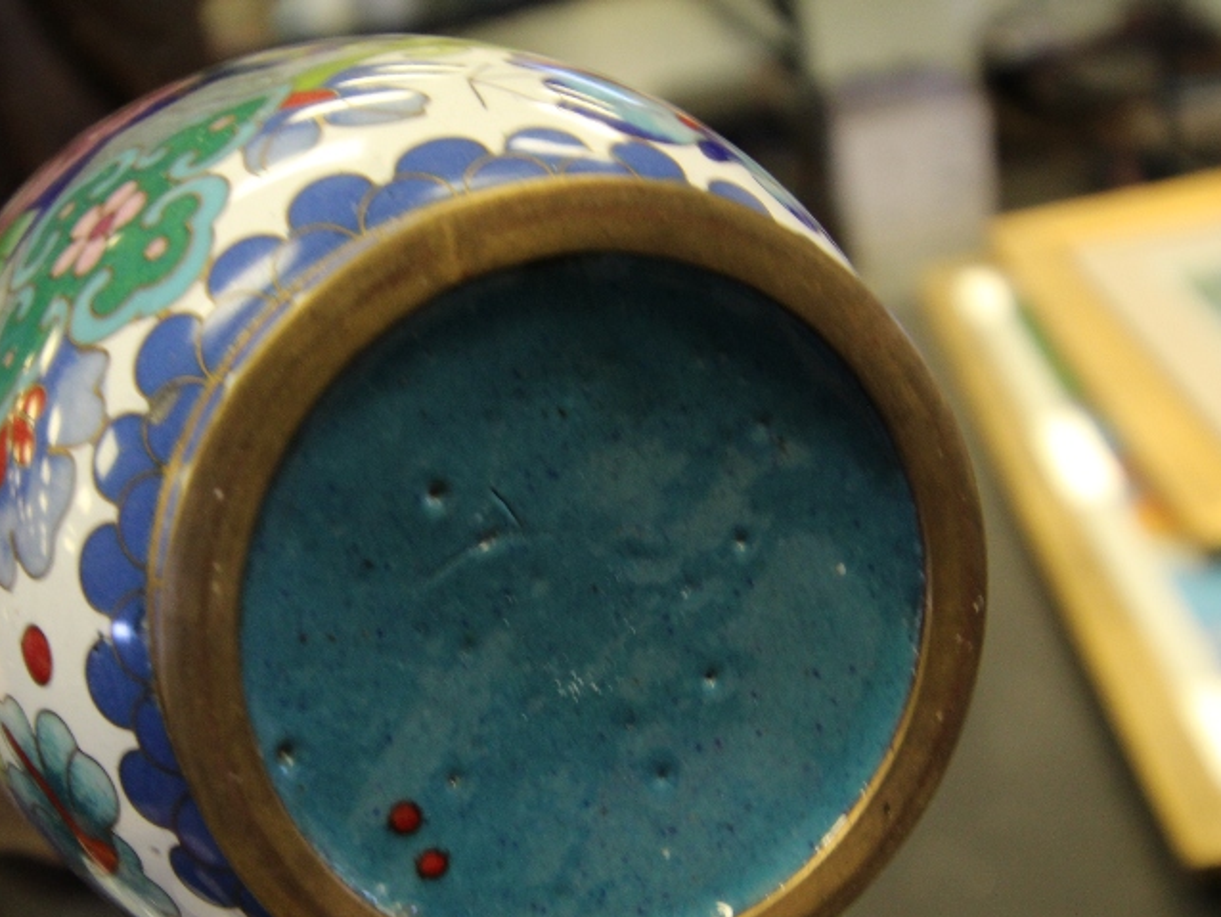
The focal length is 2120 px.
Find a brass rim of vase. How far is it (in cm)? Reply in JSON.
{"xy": [265, 441], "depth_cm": 22.2}
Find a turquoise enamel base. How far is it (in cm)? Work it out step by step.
Position in the image: (580, 611)
Edges: (402, 916), (764, 301)
Apparent size = sqrt((764 - 402)^2 + (916 - 301)^2) = 714 px
Actual size: about 8.0 cm
Depth = focal length * actual size / apparent size = 2120 * 8.0 / 714 = 23.8 cm
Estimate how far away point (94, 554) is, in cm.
23.0
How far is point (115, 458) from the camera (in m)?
0.229
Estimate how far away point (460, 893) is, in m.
0.243
